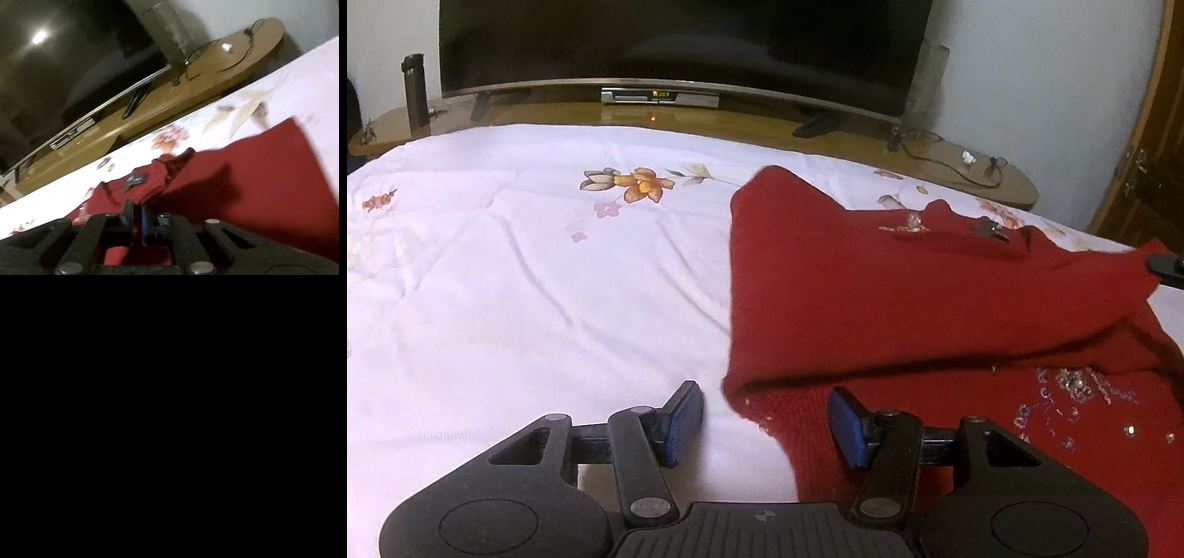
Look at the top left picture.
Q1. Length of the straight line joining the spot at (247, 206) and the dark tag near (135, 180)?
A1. 7 inches

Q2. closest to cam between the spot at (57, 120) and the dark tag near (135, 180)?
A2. the dark tag near (135, 180)

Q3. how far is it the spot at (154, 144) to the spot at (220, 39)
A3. 30 inches

